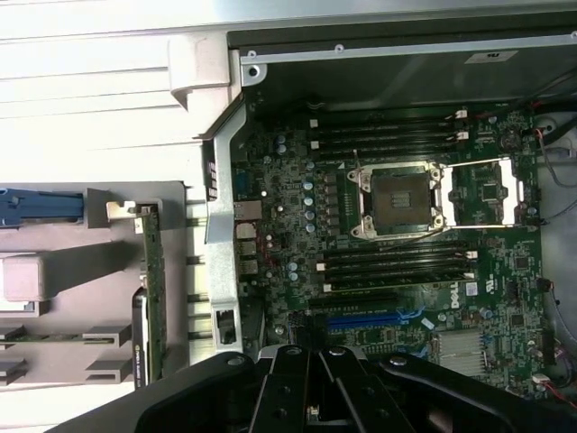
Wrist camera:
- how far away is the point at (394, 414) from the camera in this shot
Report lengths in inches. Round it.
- Approximately 3 inches
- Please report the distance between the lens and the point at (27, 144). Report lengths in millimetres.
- Approximately 369 millimetres
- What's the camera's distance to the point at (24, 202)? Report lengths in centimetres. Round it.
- Approximately 25 centimetres
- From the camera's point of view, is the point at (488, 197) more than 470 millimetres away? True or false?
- False
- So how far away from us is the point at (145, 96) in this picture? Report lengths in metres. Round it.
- Approximately 0.37 metres
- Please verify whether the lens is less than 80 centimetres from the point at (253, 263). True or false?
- True
